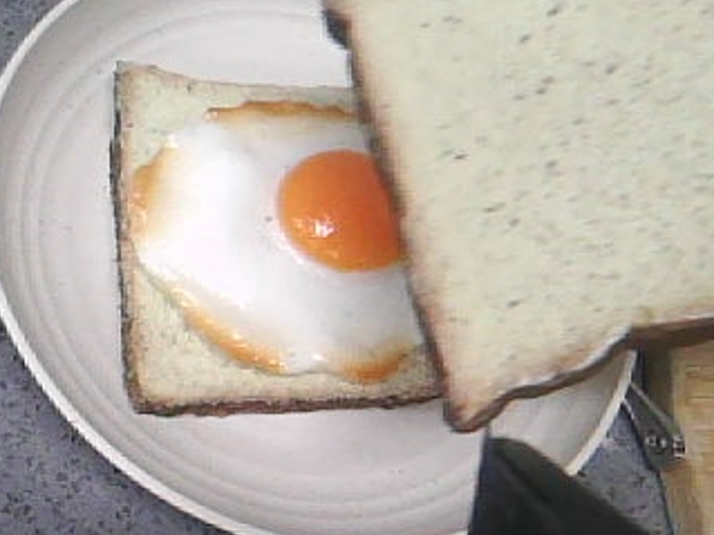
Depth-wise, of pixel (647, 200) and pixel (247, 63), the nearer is pixel (647, 200).
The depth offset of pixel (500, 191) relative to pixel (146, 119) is -0.070 m.
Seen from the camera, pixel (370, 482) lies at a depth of 0.310 m.
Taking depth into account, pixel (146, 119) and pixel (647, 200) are 0.147 m apart.
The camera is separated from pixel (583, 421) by 0.324 m.
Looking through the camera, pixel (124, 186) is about 0.306 m away.
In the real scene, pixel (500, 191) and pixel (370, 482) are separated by 0.103 m, point to point.
